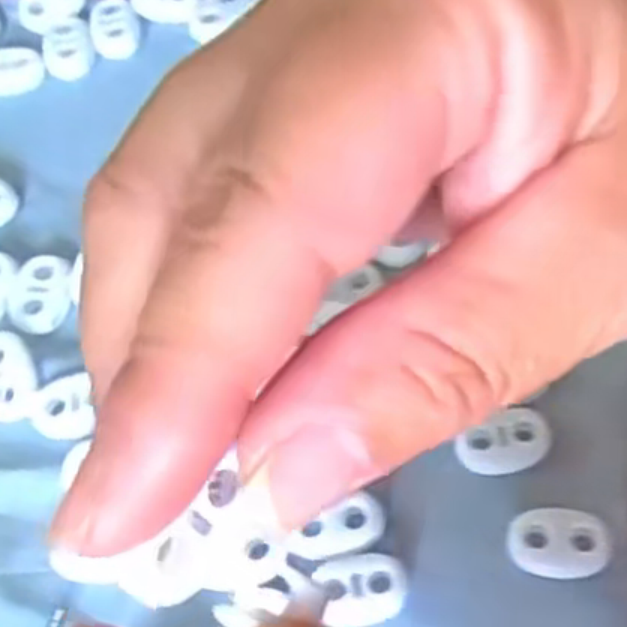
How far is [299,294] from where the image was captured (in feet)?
0.349

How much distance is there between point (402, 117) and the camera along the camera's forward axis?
0.356 ft

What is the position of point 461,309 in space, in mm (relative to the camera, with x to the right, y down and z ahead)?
(18, 0, 119)

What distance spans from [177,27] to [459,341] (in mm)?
228

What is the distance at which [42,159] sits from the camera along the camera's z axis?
297 mm

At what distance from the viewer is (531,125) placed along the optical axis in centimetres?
11.8

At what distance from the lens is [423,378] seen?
0.118m

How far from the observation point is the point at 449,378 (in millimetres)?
118

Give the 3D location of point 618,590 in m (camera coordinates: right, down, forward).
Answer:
(0.067, 0.060, 0.206)

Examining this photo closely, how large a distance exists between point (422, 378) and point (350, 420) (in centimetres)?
1.0

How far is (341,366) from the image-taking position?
118 mm

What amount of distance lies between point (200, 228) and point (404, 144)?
0.079ft

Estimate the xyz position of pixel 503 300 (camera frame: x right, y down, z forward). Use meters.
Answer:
(0.023, -0.002, 0.119)

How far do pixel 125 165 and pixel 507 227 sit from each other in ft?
0.155

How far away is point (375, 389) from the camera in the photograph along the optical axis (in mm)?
118

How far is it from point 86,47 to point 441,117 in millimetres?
226

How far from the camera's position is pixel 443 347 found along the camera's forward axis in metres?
0.118

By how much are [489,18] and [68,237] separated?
0.612 ft
